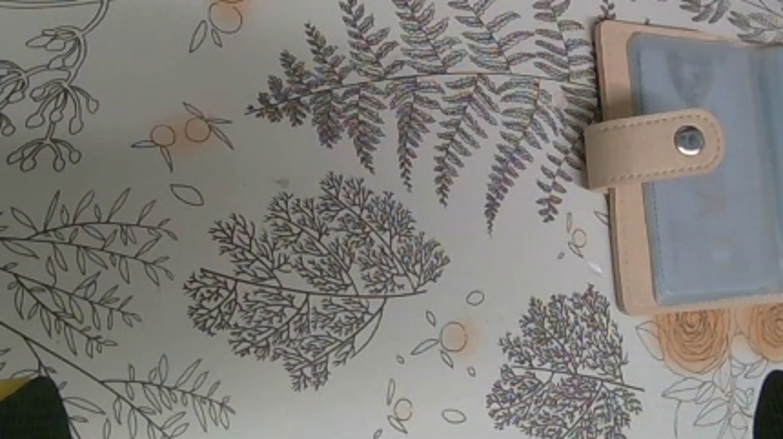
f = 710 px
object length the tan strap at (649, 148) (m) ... 0.045
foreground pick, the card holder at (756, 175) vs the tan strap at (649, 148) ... tan strap
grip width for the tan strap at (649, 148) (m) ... 0.021
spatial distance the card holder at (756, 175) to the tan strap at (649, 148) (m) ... 0.068
